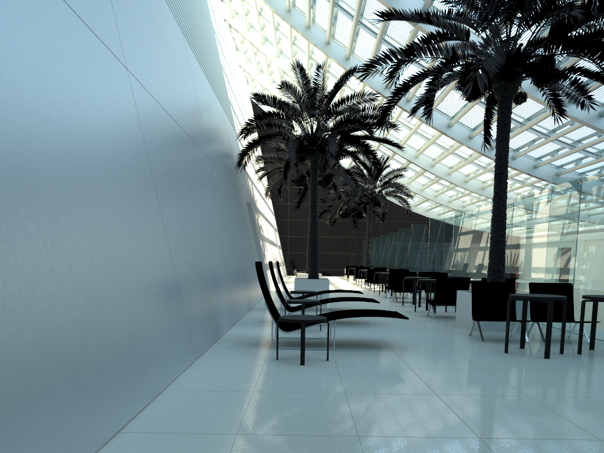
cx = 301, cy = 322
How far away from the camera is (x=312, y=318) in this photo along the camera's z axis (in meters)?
5.90

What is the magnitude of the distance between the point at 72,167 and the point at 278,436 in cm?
236

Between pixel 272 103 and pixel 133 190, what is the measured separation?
979 centimetres

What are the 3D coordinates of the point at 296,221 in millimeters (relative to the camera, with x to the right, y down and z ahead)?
(-383, -7687, 39252)

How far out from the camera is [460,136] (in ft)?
66.9

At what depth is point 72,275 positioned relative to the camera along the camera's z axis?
129 inches

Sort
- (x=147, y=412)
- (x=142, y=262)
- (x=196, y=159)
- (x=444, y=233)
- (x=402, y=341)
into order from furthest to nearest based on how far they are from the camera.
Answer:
(x=444, y=233) → (x=196, y=159) → (x=402, y=341) → (x=142, y=262) → (x=147, y=412)

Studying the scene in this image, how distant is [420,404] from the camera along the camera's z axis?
429cm

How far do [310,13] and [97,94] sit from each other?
56.6 ft

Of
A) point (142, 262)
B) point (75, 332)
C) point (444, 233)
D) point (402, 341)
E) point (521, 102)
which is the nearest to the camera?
point (75, 332)

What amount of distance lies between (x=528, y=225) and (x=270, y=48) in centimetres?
2002

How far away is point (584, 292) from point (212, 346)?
20.4 ft

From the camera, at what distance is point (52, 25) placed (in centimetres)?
378

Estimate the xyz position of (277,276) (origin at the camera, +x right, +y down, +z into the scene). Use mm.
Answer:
(-1240, -2323, 26055)

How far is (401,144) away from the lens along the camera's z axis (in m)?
25.6

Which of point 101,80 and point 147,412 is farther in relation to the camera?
point 101,80

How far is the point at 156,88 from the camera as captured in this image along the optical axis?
6.82 meters

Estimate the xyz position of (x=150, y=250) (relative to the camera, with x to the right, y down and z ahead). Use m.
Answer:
(-1.49, -0.71, 5.06)

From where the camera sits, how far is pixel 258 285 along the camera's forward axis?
15.1 meters

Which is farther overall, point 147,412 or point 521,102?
point 521,102

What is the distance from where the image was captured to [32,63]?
3.32 meters

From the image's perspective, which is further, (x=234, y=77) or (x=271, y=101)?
(x=234, y=77)

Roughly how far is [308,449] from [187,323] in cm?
313
